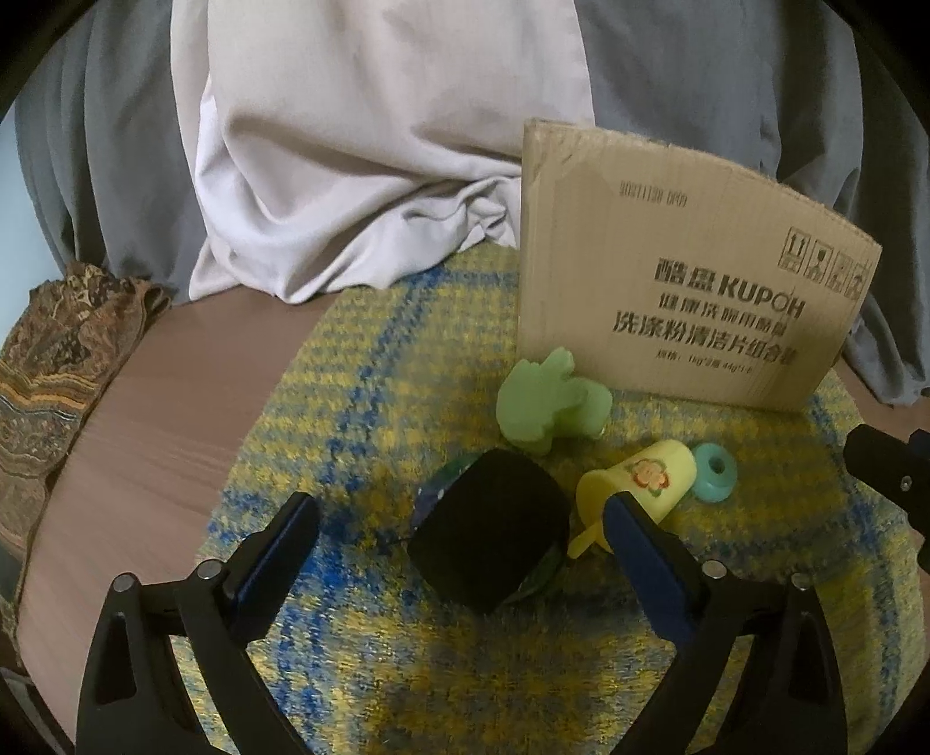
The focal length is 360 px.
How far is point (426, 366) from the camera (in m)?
0.240
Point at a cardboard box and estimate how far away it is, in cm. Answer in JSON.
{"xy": [683, 273], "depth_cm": 14.5}
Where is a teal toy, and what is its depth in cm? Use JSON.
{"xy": [544, 402], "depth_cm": 17.3}
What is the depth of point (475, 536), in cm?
10.4
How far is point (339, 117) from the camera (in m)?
0.218
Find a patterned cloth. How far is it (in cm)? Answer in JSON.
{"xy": [372, 667], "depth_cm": 11.2}
